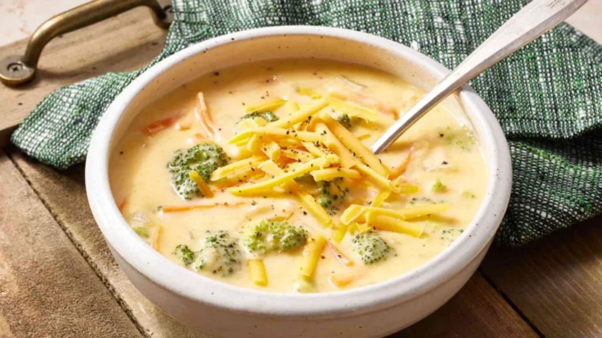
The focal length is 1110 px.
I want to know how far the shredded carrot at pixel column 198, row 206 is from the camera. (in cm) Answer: The camera is 43 centimetres from the shredded carrot at pixel column 198, row 206.
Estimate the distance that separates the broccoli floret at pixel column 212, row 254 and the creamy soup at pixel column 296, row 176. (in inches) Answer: Estimated: 2 inches.
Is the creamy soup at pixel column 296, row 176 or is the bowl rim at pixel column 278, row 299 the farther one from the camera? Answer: The creamy soup, it's more distant.
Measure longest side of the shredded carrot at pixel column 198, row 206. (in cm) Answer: Maybe 3 centimetres.
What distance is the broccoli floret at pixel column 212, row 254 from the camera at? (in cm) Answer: 40 centimetres, roughly.
